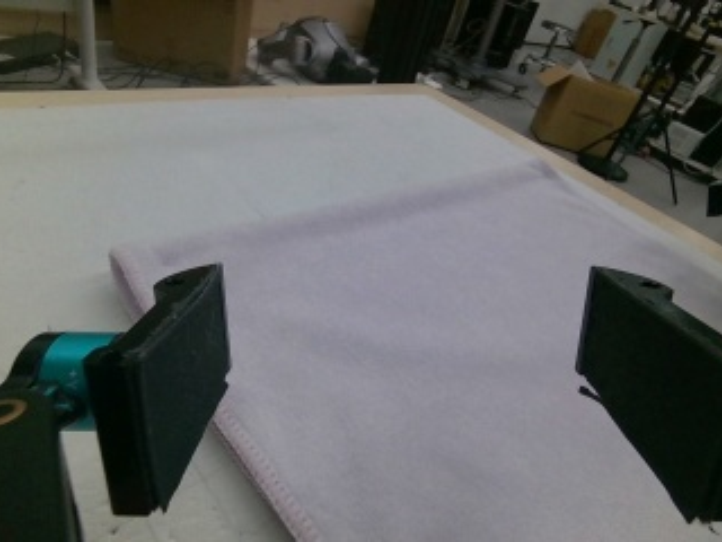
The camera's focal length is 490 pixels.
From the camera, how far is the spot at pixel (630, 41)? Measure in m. Around 3.363 m
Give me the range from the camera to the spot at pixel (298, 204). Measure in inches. Around 12.1 in
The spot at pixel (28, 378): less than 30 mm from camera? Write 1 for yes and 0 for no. 0
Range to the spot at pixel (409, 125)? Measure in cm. Around 49.2 cm
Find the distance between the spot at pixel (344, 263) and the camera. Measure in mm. Around 269 mm
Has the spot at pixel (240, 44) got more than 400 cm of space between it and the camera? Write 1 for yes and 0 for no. 0
